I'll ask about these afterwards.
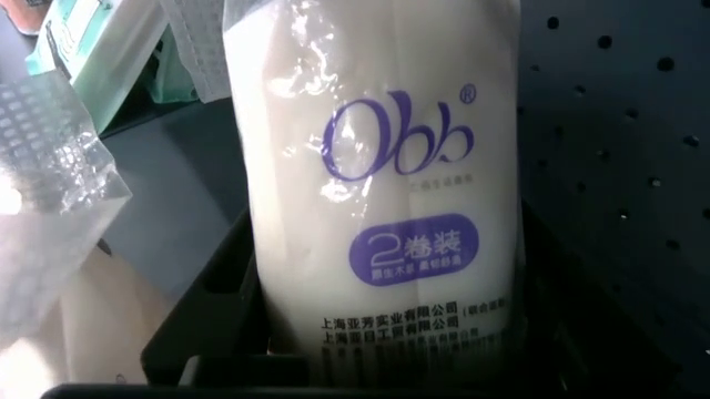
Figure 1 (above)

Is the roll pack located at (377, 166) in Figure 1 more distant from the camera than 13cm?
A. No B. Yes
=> A. No
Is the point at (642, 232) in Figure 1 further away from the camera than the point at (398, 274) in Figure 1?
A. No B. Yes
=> B. Yes
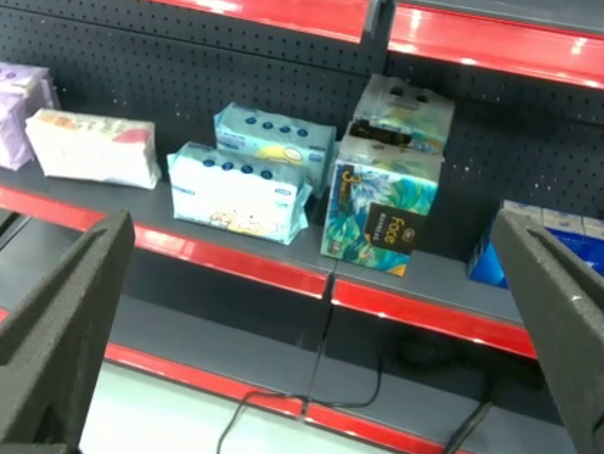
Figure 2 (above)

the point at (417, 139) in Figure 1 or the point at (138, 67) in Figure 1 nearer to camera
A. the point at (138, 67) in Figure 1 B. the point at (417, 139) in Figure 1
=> B. the point at (417, 139) in Figure 1
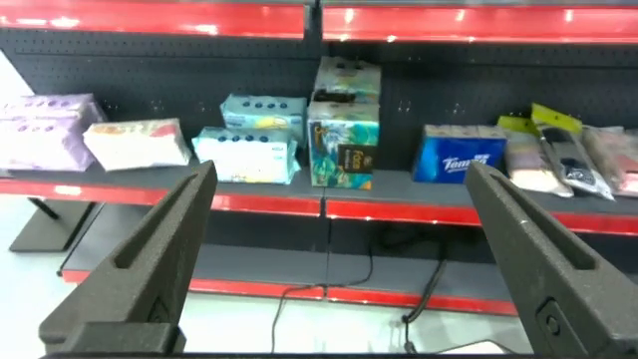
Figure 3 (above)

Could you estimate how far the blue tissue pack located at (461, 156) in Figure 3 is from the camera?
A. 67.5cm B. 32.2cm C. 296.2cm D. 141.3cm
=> A. 67.5cm
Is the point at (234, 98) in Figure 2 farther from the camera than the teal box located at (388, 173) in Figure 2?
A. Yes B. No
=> A. Yes
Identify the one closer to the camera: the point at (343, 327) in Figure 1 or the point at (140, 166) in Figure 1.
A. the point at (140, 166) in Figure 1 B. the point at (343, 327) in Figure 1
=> B. the point at (343, 327) in Figure 1
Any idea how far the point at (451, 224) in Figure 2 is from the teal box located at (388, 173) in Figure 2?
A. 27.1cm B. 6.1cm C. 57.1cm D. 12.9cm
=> A. 27.1cm
